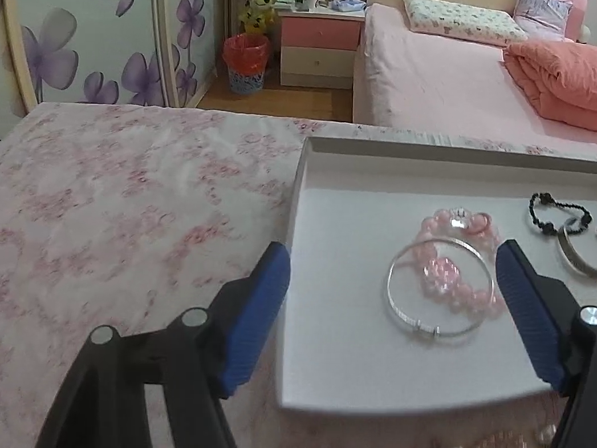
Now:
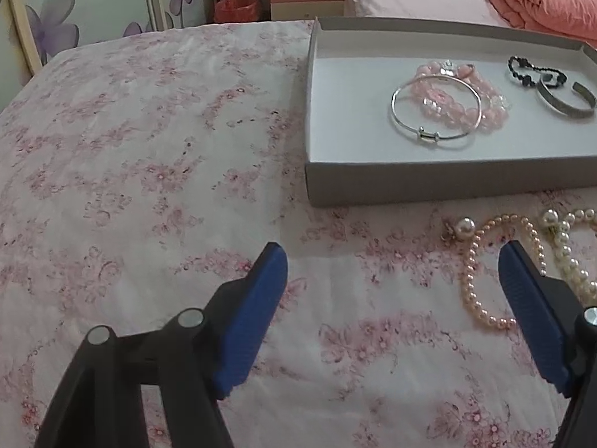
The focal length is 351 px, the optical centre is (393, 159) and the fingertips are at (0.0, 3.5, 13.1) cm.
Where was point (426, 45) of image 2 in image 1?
[437, 175]
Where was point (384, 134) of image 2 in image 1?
[374, 322]
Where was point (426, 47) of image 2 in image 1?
[436, 178]
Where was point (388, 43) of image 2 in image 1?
[391, 173]
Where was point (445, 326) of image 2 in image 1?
out of view
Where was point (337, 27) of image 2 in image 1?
[331, 149]
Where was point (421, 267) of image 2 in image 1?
out of view
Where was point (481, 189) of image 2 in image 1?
[477, 411]
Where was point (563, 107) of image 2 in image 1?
[585, 267]
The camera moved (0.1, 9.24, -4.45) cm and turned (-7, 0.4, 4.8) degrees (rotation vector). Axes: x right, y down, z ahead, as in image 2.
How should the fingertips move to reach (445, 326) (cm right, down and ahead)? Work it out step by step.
In image 1: out of view, so can't triangulate
Depth ≈ 15.3 cm
Right of the camera ≈ 2.5 cm
Down from the camera ≈ 8.0 cm
From the fingertips = (right, down, depth) - fingertips = (2.5, 8.0, 15.3) - (0.0, 3.5, 13.1) = (2.5, 4.5, 2.2) cm
Would the fingertips close on that exact spot? no
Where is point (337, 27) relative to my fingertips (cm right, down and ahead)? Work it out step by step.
In image 1: (331, 149)
Lens distortion: too large to triangulate
Depth ≈ 32.8 cm
Right of the camera ≈ -5.6 cm
Down from the camera ≈ -13.1 cm
From the fingertips = (right, down, depth) - fingertips = (-5.6, -13.1, 32.8) - (0.0, 3.5, 13.1) = (-5.6, -16.6, 19.7) cm
Would the fingertips close on that exact spot? no
